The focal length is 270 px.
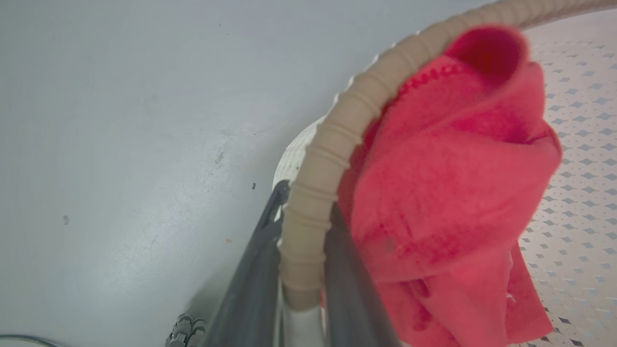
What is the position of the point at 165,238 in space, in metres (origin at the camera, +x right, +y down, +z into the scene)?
(-0.222, 0.101, 0.405)

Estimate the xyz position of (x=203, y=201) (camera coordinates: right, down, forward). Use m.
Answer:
(-0.163, 0.044, 0.412)

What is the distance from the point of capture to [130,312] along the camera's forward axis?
1.310 ft

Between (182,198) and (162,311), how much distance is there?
182 millimetres

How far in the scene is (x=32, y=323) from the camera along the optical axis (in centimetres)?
37.3

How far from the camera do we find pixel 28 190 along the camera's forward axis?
0.364 m

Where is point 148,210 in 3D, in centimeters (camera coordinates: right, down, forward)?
(-24.4, 5.6, 39.9)

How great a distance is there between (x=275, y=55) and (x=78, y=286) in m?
0.459

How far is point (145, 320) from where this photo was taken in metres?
0.403

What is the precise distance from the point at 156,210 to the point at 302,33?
34.6cm

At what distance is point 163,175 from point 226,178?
0.304ft

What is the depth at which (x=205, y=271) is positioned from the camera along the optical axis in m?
0.415

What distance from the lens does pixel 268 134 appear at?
415 millimetres

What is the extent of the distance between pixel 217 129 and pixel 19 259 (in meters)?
0.355

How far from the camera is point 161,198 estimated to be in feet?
1.316

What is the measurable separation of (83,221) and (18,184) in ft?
0.341

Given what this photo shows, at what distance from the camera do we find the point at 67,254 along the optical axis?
1.251 ft

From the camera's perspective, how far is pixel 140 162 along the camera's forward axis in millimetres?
386
